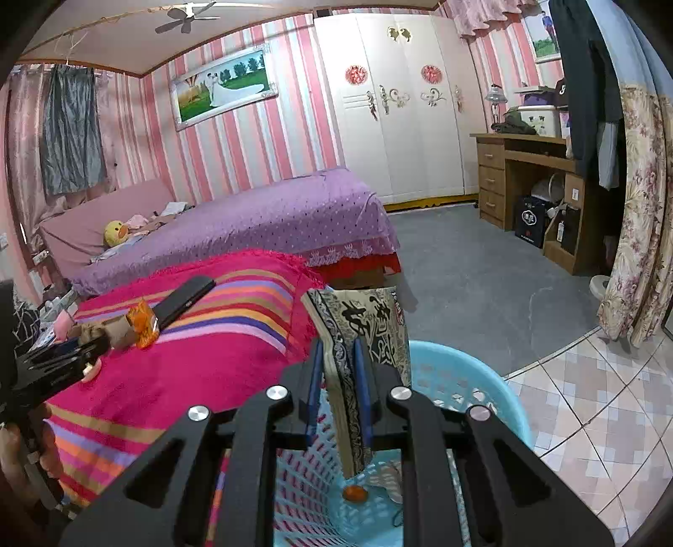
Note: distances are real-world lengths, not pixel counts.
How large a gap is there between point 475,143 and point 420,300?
204.2cm

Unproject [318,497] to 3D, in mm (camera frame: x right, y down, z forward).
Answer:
(-26, 306, 262)

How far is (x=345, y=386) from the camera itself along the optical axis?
109mm

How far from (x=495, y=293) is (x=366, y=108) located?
1.917m

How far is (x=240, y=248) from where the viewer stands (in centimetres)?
109.8

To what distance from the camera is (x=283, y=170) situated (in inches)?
109.59

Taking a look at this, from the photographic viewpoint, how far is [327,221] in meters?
1.061

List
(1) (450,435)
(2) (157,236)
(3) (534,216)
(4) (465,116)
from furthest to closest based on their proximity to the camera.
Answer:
(4) (465,116), (2) (157,236), (3) (534,216), (1) (450,435)

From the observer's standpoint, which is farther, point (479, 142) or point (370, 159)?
point (370, 159)

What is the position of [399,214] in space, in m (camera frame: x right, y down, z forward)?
(0.592, -0.591, 2.380)

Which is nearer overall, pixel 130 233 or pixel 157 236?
pixel 157 236

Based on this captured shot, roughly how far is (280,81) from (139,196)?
2034mm

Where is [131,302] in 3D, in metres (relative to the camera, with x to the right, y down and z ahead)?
(-0.494, 0.063, 0.473)

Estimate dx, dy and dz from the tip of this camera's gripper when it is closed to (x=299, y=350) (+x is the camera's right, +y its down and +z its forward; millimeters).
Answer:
(-62, 83, 272)

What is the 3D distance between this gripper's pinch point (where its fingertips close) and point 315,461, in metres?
0.248

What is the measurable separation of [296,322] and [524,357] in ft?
2.651

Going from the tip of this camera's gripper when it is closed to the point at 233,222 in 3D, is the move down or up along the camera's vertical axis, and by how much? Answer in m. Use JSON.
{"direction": "up", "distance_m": 0.289}

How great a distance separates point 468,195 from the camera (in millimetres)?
2384

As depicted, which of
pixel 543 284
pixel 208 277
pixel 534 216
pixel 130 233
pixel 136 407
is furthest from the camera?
pixel 130 233

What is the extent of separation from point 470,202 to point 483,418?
9.256ft

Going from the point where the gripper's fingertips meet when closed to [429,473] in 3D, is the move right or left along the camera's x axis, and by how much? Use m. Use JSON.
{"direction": "right", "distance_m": 0.019}

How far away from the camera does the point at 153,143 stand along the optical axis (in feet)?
7.847

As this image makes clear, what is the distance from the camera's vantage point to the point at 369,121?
205.7cm

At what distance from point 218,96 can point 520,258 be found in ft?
10.938

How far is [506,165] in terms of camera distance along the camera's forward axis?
141.3 cm

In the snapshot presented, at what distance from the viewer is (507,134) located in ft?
4.152

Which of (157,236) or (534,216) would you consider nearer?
(534,216)
